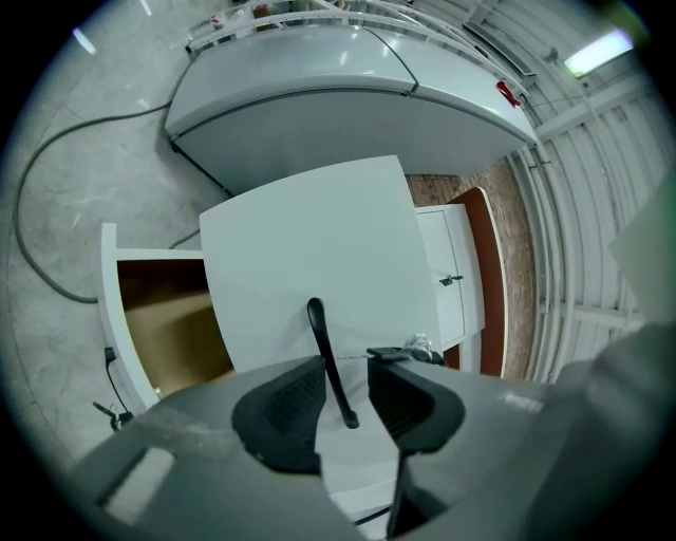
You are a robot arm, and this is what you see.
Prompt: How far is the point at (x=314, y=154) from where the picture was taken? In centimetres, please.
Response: 50.0 centimetres

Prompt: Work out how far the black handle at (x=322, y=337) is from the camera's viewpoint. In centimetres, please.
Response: 11.1 centimetres

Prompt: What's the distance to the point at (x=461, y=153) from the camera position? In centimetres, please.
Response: 57.9 centimetres

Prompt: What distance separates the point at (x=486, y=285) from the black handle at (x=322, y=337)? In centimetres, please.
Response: 41.0 centimetres

